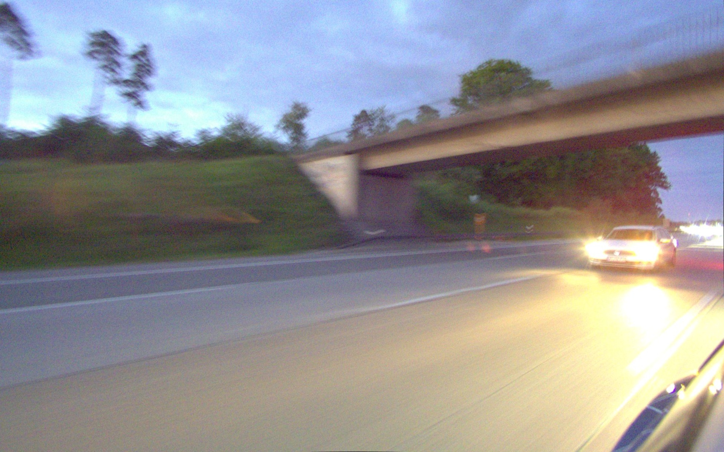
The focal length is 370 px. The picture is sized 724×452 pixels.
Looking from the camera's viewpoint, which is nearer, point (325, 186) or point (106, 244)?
point (106, 244)

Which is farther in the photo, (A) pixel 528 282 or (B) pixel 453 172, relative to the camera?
(B) pixel 453 172

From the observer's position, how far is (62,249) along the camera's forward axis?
14.3 m

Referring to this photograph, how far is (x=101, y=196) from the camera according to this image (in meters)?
17.2

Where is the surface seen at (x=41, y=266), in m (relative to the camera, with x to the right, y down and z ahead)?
(-10.03, 1.38, 11.91)

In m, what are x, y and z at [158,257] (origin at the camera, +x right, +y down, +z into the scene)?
(-7.98, 1.39, 15.07)

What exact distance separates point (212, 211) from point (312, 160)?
29.8 feet

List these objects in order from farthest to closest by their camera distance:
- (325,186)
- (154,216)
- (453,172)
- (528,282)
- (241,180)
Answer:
(453,172) > (325,186) > (241,180) > (154,216) > (528,282)

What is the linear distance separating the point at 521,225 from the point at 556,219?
12.9 metres

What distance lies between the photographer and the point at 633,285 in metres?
9.02

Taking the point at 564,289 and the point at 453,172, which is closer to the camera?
the point at 564,289

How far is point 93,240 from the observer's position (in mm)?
15038

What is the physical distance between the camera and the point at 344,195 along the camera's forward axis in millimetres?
24048

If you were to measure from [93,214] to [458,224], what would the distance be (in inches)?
1085

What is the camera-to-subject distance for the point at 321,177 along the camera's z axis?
2600 centimetres

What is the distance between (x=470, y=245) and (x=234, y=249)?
51.7ft

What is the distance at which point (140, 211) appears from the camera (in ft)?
57.7

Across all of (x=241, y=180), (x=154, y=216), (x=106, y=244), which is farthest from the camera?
(x=241, y=180)

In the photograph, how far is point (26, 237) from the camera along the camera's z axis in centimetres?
1395

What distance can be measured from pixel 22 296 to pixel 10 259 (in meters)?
7.30

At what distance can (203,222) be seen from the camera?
62.0 feet

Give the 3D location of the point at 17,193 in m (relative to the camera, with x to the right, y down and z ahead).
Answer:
(-14.49, -1.18, 16.00)

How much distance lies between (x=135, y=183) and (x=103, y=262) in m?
7.99
